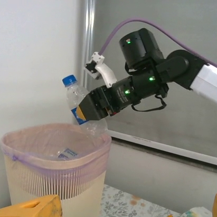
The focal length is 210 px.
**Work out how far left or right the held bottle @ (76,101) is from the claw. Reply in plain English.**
To line the gripper up with the held bottle @ (76,101), it needs to move 13.7 cm left.

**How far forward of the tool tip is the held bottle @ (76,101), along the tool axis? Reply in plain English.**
Projected onto the approach axis, the distance from the fingertips to the held bottle @ (76,101) comes to 38.8 cm.

